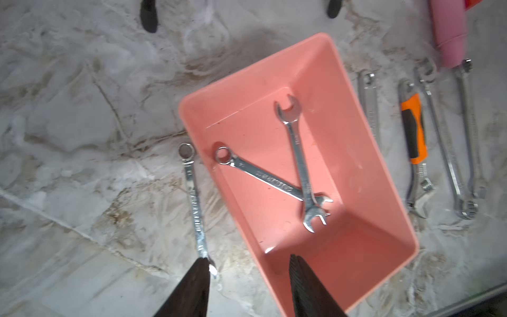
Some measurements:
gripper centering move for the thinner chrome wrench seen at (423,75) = 28 cm right, 8 cm up
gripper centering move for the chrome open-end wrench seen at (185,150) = 8 cm left, 0 cm up
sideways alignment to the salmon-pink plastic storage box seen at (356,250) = 13 cm right
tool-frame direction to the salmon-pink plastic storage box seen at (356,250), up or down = down
